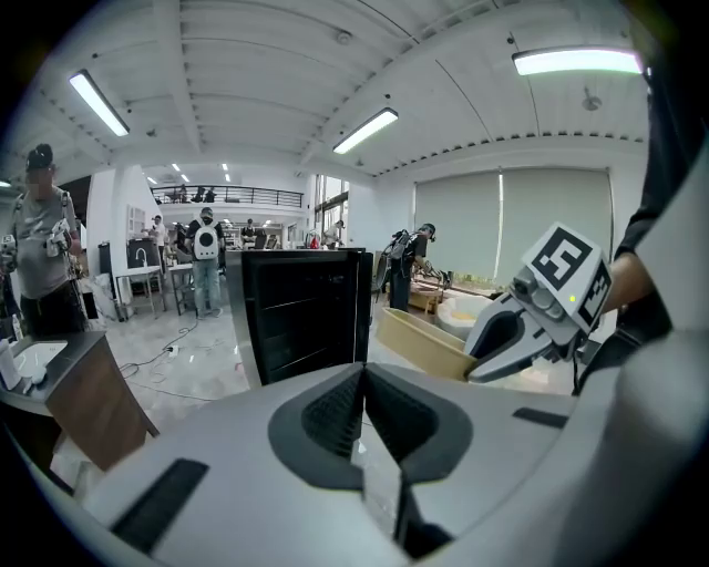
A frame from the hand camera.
Give me the depth of the spot at (x=350, y=177).
Answer: 3.54m
The container at (x=428, y=343) is how far from the spot at (x=322, y=136)?
Answer: 3.08m
Camera distance of the spot at (x=322, y=136)?
Answer: 2.08m
Estimate depth: the container at (x=428, y=343).
Answer: 0.19m
Estimate how far from the lens the spot at (x=225, y=329) is.
Answer: 1.82m
The spot at (x=225, y=329) and the spot at (x=221, y=328): distance?
Answer: 0.08m
Kindly provide the distance between the spot at (x=350, y=177) and the spot at (x=427, y=134).
Answer: 1.98m
